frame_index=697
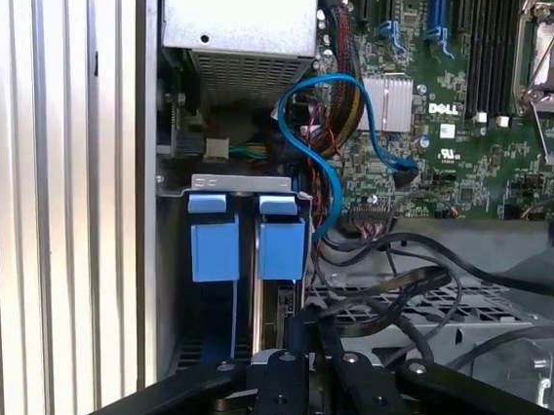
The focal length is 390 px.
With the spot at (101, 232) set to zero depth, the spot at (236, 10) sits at -6 inches.
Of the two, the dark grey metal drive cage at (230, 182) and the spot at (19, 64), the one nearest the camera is the dark grey metal drive cage at (230, 182).
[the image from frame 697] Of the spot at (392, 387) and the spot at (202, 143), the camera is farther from the spot at (202, 143).
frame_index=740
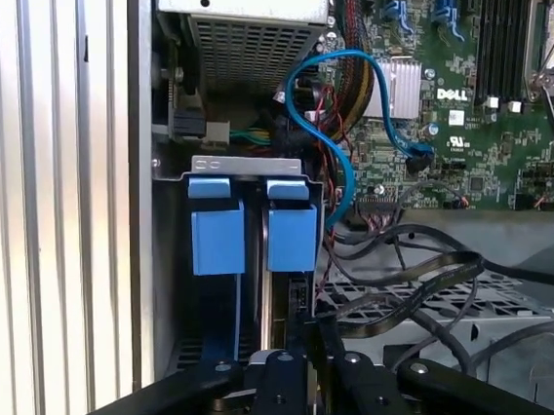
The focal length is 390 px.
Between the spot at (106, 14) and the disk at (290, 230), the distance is 9 inches.
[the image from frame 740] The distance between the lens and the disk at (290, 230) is 6 inches.
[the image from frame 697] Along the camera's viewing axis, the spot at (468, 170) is 13 inches out.
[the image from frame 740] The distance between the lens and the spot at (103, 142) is 11 inches.
